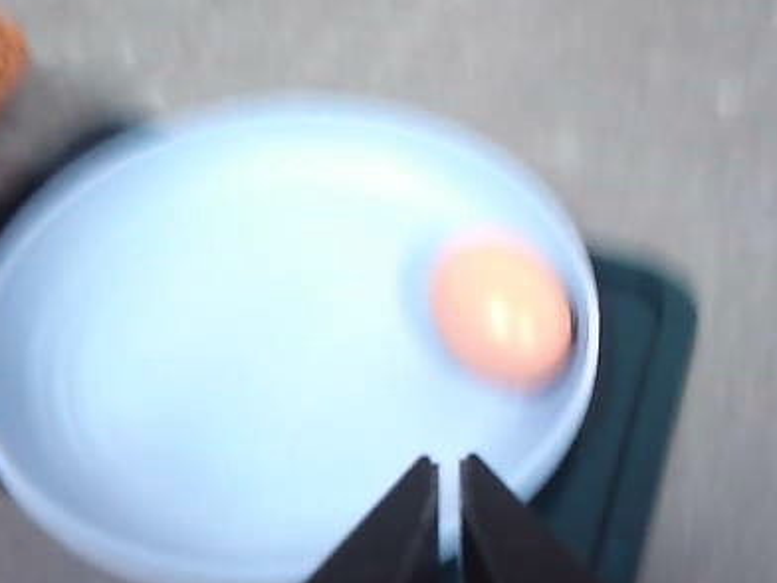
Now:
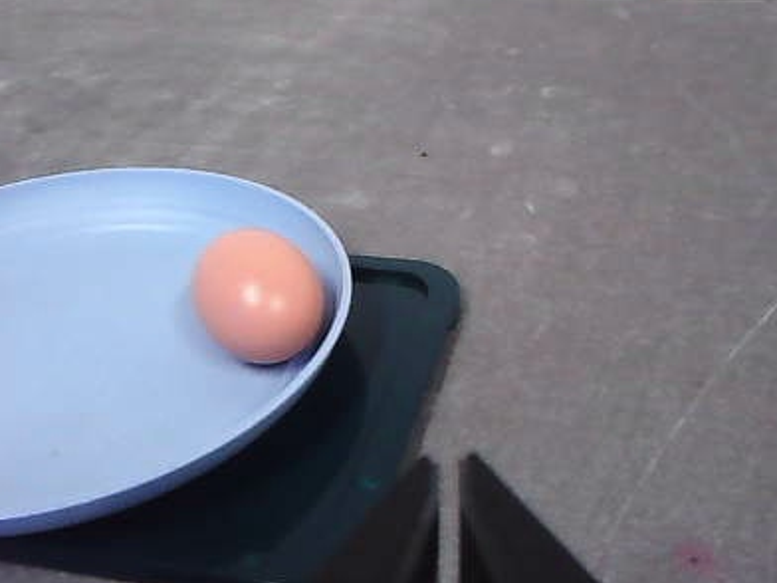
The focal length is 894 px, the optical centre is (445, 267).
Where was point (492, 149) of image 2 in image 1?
[719, 102]
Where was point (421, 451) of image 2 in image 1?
[662, 513]
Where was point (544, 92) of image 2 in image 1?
[776, 21]
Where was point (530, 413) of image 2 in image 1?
out of view
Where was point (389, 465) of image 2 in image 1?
[634, 527]
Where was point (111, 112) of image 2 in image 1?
out of view
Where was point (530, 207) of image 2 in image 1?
[765, 193]
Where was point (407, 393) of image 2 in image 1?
[650, 442]
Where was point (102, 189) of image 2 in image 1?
[316, 129]
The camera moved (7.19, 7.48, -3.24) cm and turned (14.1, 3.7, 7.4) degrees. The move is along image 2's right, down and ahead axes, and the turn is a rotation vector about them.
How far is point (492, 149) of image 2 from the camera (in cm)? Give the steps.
Same point in image 1: (719, 102)
Lens distortion: small
Without the rotation = (719, 102) rotated by (-14.1, -3.7, -7.4) degrees = (644, 295)
Disparity in x = 644 - 492 = 152 px
Pixels from centre = 644 - 445 = 199 px
Depth = (focal length * move right - pixels from centre * move ahead) / disparity = (894 * 7.19 - 199 * (-3.24)) / 152 = (6427.86 - (-644.76)) / 152 = 7072.62 / 152 = 46.5 cm
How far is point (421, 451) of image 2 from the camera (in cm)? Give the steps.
Same point in image 1: (662, 513)
Lens distortion: small
Without the rotation = (662, 513) rotated by (-14.1, -3.7, -7.4) degrees = (668, 735)
Disparity in y = 735 - 451 = 284 px
Pixels from centre = 735 - 267 = 468 px
Depth = (focal length * move down - pixels from centre * move ahead) / disparity = (894 * 7.48 - 468 * (-3.24)) / 284 = (6687.12 - (-1516.32)) / 284 = 8203.44 / 284 = 28.9 cm
